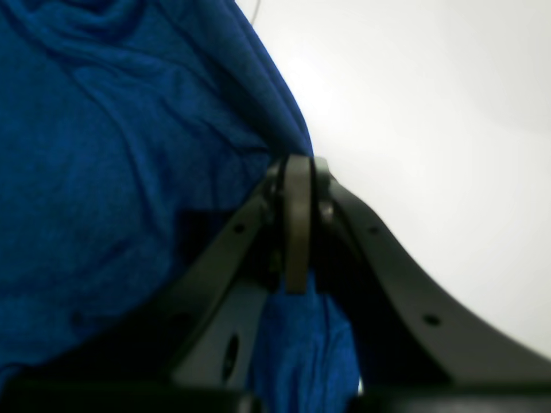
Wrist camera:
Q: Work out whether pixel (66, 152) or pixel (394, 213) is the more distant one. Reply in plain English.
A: Pixel (394, 213) lies farther out.
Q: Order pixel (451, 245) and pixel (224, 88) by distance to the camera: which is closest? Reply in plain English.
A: Pixel (224, 88) sits closer.
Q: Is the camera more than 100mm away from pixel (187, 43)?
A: Yes.
